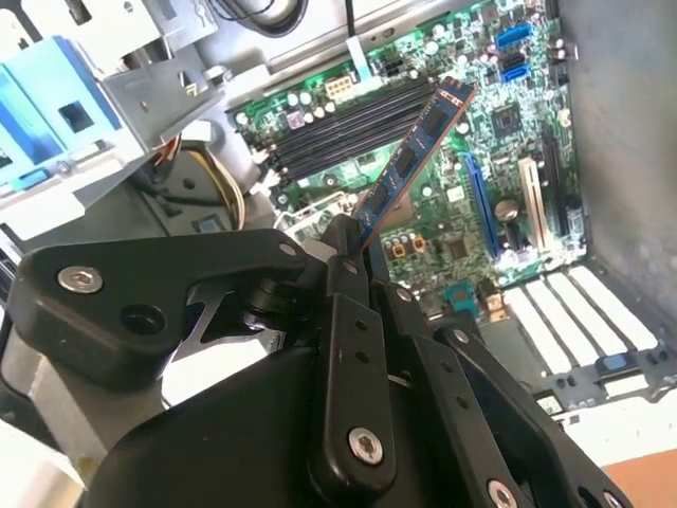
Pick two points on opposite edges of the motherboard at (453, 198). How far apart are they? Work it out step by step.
Real size ≈ 25.1 cm
Endpoints: (385, 45), (505, 314)
Size in pixels = √((505 − 385)² + (314 − 45)²) = 295 px
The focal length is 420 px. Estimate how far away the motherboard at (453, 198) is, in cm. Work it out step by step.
Distance from the camera = focal length × real size / size in pixels = 420 × 25.1 / 295 = 35.7 cm
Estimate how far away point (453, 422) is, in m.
0.074
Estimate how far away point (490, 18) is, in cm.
28.9
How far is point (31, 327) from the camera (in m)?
0.065
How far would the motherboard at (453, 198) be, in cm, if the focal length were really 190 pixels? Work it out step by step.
Distance from the camera = focal length × real size / size in pixels = 190 × 25.1 / 295 = 16.2 cm
